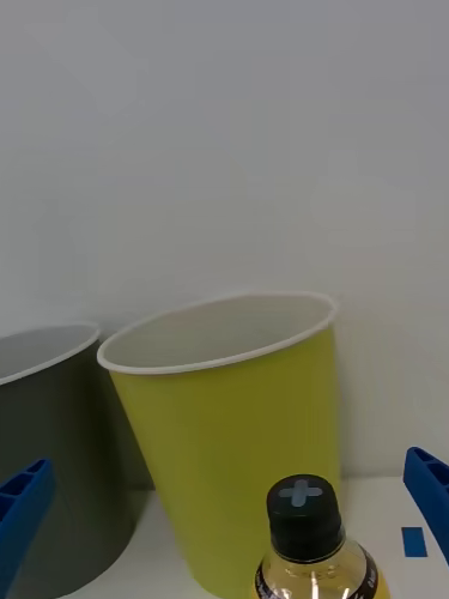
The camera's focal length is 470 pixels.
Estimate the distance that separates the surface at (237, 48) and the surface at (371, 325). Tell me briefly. ~0.285 m
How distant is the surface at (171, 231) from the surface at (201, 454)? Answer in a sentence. They're about 0.233 m apart.
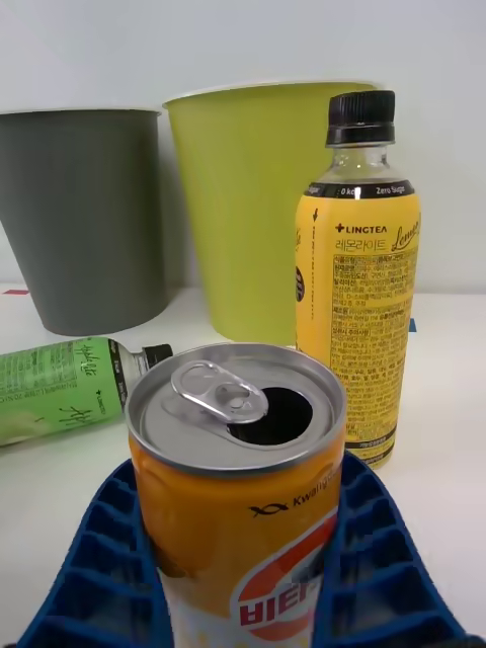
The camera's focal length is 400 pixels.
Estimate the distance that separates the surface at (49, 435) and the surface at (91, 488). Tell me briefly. ~0.072 m
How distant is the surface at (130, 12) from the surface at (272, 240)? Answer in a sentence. They're about 0.334 m apart.
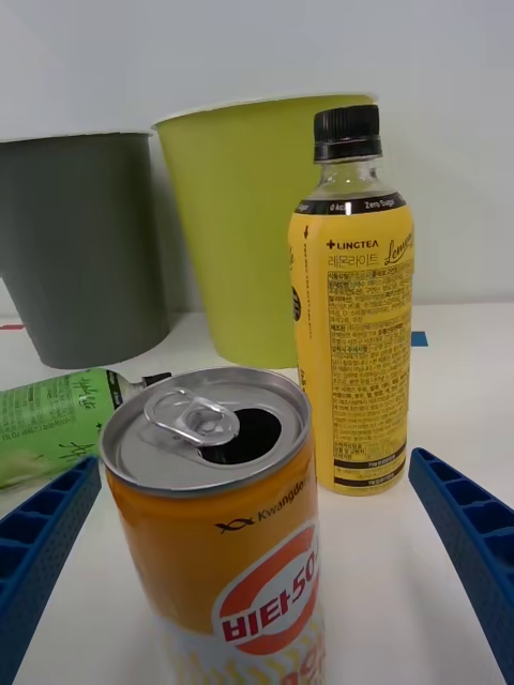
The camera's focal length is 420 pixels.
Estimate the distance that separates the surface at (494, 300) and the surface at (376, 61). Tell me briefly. ~0.301 m
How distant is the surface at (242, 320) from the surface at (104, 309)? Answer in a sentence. They're about 0.151 m apart.
